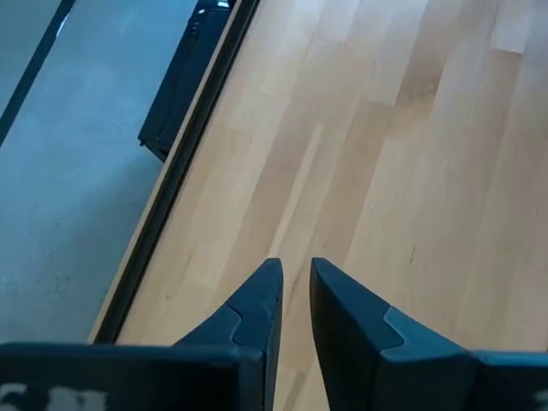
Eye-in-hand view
farther from camera: the spot at (344, 330) or the spot at (434, 232)?
The more distant is the spot at (434, 232).
What's the range from the camera to the spot at (472, 162)?
Looks like 0.483m.
Checking: how far is the spot at (64, 121) from my camera right now?
1.524m or so.
What depth does the camera see the spot at (467, 26) at?
About 0.534m from the camera.
Depth estimate for the spot at (79, 240), please.
It's 1.369m away.
Find out if the spot at (476, 321) is farther than 0.6m from the camera
True or false?
false
